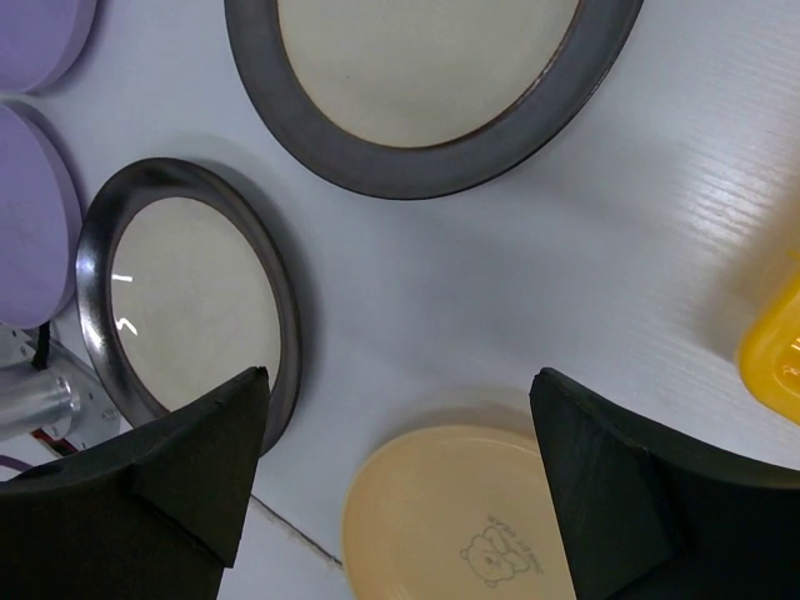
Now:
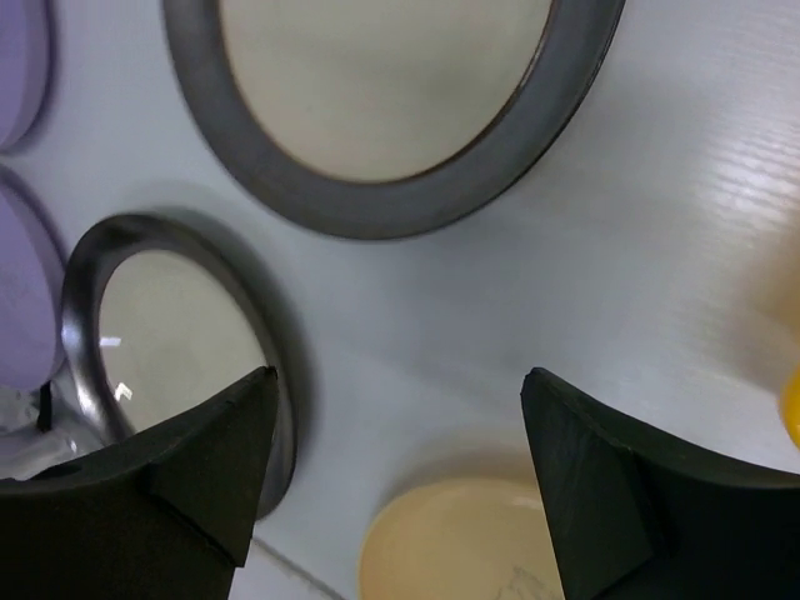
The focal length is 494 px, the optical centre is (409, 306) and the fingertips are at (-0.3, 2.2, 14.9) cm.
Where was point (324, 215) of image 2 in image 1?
[351, 173]
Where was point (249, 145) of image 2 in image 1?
[288, 104]
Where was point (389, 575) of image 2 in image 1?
[371, 519]
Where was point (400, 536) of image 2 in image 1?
[385, 481]
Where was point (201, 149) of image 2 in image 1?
[242, 104]
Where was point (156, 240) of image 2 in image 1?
[184, 188]
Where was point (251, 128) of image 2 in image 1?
[293, 89]
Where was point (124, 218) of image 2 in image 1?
[156, 162]
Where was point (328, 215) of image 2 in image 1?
[355, 174]
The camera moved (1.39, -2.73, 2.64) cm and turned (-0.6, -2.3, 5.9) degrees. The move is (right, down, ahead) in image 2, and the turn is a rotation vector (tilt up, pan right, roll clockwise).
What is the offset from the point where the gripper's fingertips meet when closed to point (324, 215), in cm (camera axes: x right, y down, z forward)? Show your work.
Same point in image 1: (351, 173)
Lens distortion: small
With the camera's turn undone = (351, 173) rotated by (0.6, 2.3, -5.9) degrees = (357, 174)
Parallax in y = 174 - 215 = -41 px
Pixels from centre = 174 - 306 = -132 px
Depth = (focal length × move down - pixels from centre × move ahead) / parallax = (494 × (-2.73) - (-132) × 2.64) / (-41) = (-1348.62 - (-348.48)) / (-41) = -1000.14 / (-41) = 24.4 cm
Right of the camera = (x - centre x) × depth / focal length = (324 - 409) × 24.4 / 494 = -4.2 cm
Down from the camera = (y - centre y) × depth / focal length = (215 - 306) × 24.4 / 494 = -4.5 cm
From the fingertips = (right, down, depth) - fingertips = (-4.2, -4.5, 24.4) - (-0.3, 2.2, 14.9) = (-3.9, -6.7, 9.5) cm
Between the fingers? no
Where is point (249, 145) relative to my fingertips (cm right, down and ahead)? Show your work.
Same point in image 1: (288, 104)
Lens distortion: small
With the camera's turn undone = (288, 104) rotated by (0.6, 2.3, -5.9) degrees = (288, 112)
Parallax in x = 288 - 249 = 39 px
Pixels from centre = 288 - 409 = -121 px
Depth = (focal length × move right - pixels from centre × move ahead) / parallax = (494 × 1.39 - (-121) × 2.64) / 39 = (686.66 - (-319.44)) / 39 = 1006.1 / 39 = 25.8 cm
Right of the camera = (x - centre x) × depth / focal length = (249 - 409) × 25.8 / 494 = -8.4 cm
Down from the camera = (y - centre y) × depth / focal length = (145 - 306) × 25.8 / 494 = -8.4 cm
From the fingertips = (right, down, depth) - fingertips = (-8.4, -8.4, 25.8) - (-0.3, 2.2, 14.9) = (-8.1, -10.6, 10.9) cm
Between the fingers? no
